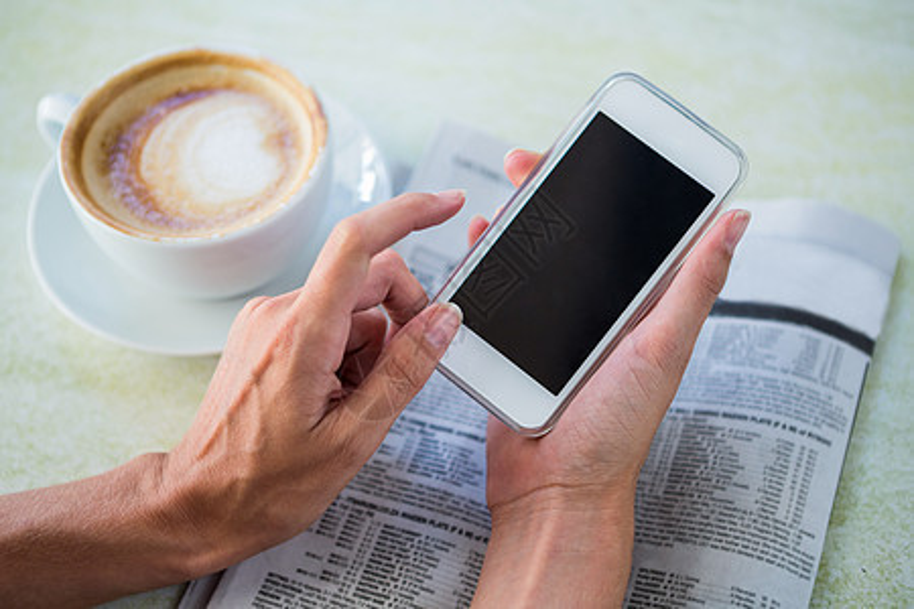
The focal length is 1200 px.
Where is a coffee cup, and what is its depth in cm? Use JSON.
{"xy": [196, 169], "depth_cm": 46.8}
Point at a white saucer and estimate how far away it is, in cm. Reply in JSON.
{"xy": [167, 313], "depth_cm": 47.6}
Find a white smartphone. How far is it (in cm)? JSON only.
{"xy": [585, 248], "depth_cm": 42.1}
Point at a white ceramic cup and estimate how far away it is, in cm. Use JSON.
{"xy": [191, 252], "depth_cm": 43.8}
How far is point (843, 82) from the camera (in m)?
0.548
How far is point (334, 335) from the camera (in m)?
0.387
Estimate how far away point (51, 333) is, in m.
0.494
